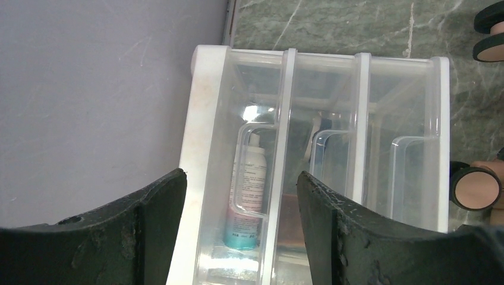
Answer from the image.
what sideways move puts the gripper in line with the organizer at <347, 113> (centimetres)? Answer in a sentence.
The left-right offset of the organizer at <347, 113> with respect to the end effector is 9.4 centimetres right.
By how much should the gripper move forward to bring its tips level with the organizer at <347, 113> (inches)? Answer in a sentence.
Counting only the direction the gripper points, the organizer at <347, 113> is ahead of the jaw tips by 3.6 inches.
